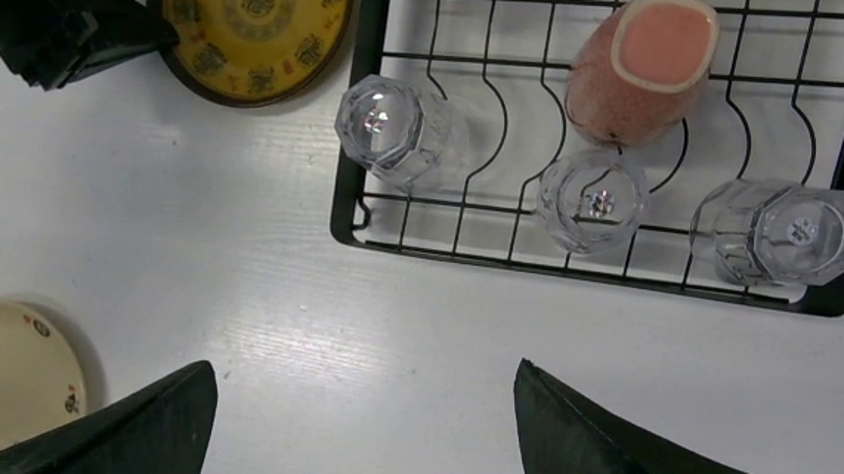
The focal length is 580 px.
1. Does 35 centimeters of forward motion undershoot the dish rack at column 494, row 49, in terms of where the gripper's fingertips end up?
no
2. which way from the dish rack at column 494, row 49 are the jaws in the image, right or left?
left
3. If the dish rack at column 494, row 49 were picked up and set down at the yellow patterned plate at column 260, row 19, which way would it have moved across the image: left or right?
left
